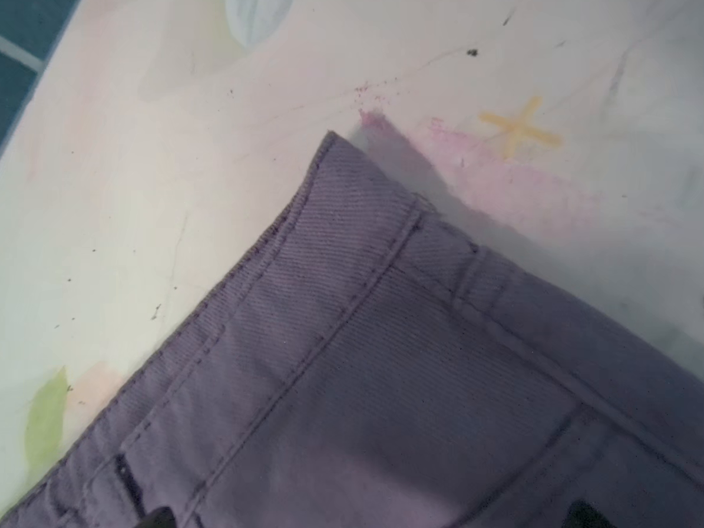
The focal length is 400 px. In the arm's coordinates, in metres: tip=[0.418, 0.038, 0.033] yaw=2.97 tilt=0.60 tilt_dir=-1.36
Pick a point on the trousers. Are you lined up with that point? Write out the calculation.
Trousers: at (399, 397)
Where the gripper would land, going straight down: (383, 482)
Offset right in the image ≈ 0.005 m
Offset up in the image ≈ 0.022 m
Image right, in the arm's axes = (cos(yaw), sin(yaw)) = (cos(2.97), sin(2.97)) = (-0.985, 0.171)
Image up, in the arm's axes = (-sin(yaw), cos(yaw)) = (-0.171, -0.985)
Move = offset right × image right + offset up × image up = 0.005 × (-0.985, 0.171) + 0.022 × (-0.171, -0.985) = (-0.009, -0.021) m
Target = tip + move = (0.418, 0.038) + (-0.009, -0.021) = (0.409, 0.017) m
Length of the move = √((-0.009)² + (-0.021)²) = 0.023 m
Lined up (within 0.02 m)? 0.023 ≥ 0.02, so no
